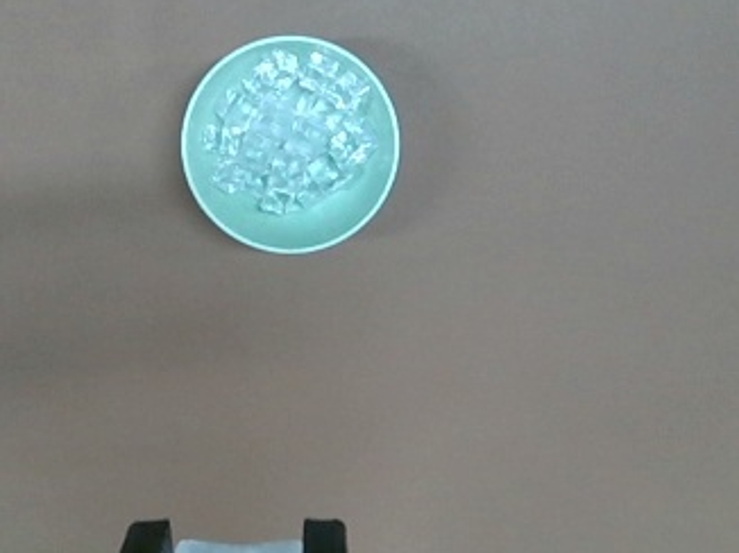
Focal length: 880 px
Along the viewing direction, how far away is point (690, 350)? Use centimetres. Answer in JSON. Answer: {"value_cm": 63.9}
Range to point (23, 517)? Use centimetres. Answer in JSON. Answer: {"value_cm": 64.4}
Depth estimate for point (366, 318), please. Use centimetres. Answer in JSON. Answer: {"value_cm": 61.9}
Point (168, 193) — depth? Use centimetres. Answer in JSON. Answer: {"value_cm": 58.7}
